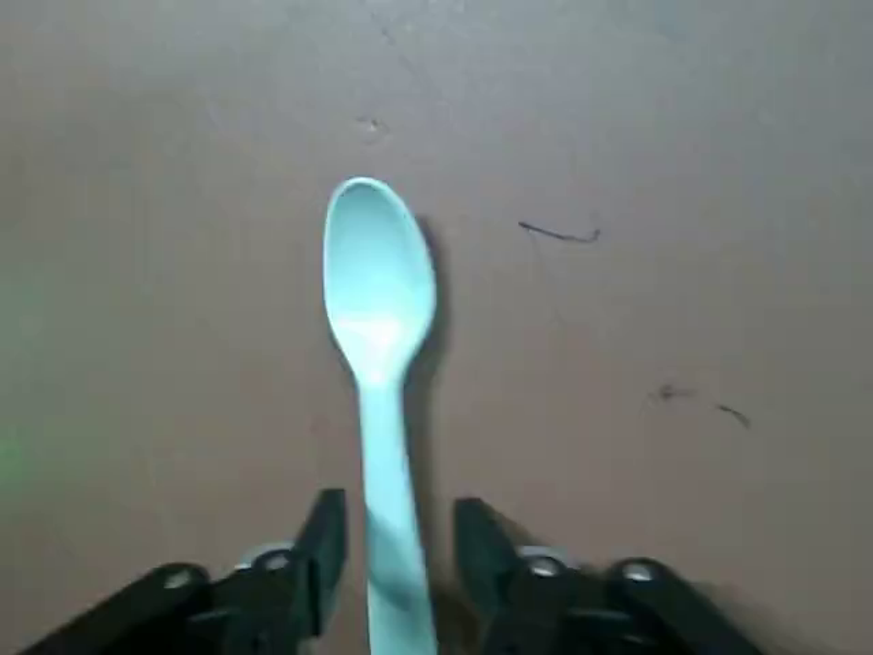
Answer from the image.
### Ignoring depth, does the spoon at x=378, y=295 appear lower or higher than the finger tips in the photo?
Higher.

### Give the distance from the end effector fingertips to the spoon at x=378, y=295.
65 mm.

